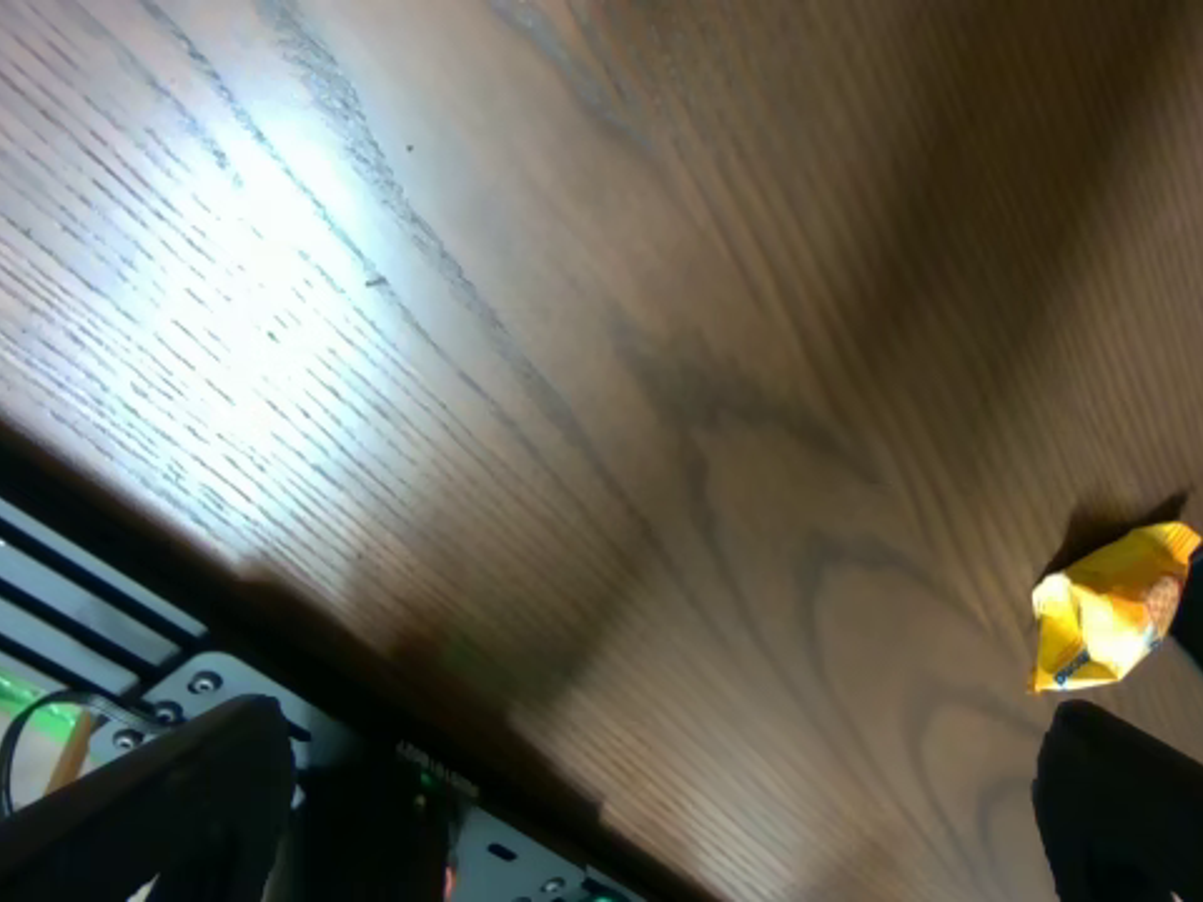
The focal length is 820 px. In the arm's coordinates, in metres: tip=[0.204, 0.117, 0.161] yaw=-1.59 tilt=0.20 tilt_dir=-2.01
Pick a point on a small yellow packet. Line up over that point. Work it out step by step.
Small yellow packet: pixel (1106, 602)
Where the gripper would land: (551, 268)
Offset right in the picture ≈ 0.208 m
Offset up in the picture ≈ -0.133 m
Picture right, in the arm's axes = (cos(yaw), sin(yaw)) = (cos(-1.59), sin(-1.59)) = (-0.019, -1.000)
Picture up, in the arm's axes = (-sin(yaw), cos(yaw)) = (1.000, -0.019)
Move = offset right · picture right + offset up · picture up = 0.208 · (-0.019, -1.000) + (-0.133) · (1.000, -0.019) = (-0.137, -0.205) m
Goal = tip + move = (0.204, 0.117) + (-0.137, -0.205) = (0.067, -0.088) m
Length of the move = √((-0.137)² + (-0.205)²) = 0.247 m
Lined up to begin with (within 0.02 m)? 0.247 ≥ 0.02, so no
